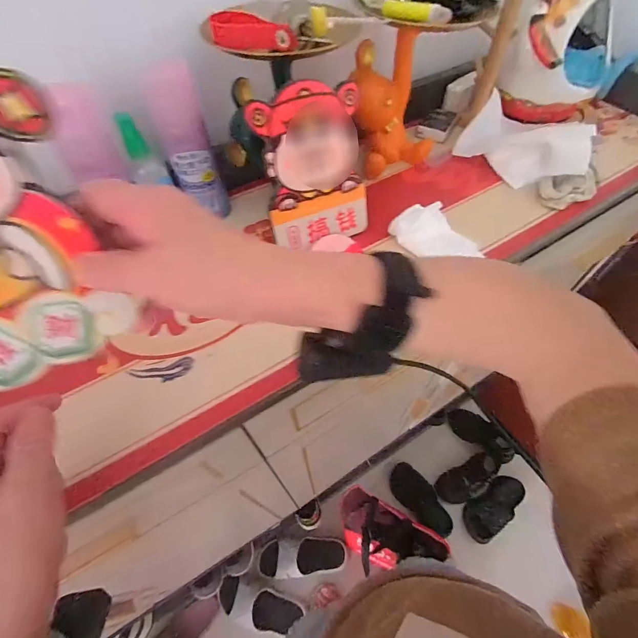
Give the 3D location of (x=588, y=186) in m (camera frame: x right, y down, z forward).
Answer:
(0.349, -0.172, 0.438)

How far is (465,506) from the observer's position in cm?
109.7

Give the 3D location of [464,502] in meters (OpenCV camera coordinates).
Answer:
(0.474, 0.598, 1.101)

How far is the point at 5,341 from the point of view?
0.18 m

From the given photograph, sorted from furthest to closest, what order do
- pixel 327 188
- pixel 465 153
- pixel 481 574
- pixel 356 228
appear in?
pixel 481 574
pixel 465 153
pixel 356 228
pixel 327 188

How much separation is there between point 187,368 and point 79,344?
0.449 ft

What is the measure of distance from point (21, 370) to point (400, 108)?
503mm

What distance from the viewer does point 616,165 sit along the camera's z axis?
0.51 metres

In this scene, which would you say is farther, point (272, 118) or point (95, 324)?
point (272, 118)

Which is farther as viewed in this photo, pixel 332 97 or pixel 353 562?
pixel 353 562

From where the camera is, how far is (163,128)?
1.175ft

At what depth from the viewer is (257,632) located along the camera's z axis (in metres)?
0.99

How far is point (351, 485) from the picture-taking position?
1.03 metres

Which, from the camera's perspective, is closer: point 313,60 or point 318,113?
point 318,113

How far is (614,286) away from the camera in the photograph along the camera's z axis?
1.50 metres

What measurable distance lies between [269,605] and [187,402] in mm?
1028

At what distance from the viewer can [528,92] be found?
1.649ft

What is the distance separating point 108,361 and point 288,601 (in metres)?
1.06

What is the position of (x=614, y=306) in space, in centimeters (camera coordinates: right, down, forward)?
(132.9, -5.6, 151.8)

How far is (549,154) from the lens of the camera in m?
0.44

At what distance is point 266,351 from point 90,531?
242 mm

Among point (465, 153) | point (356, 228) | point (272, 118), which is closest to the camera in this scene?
point (272, 118)

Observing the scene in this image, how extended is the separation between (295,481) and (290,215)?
0.78 metres
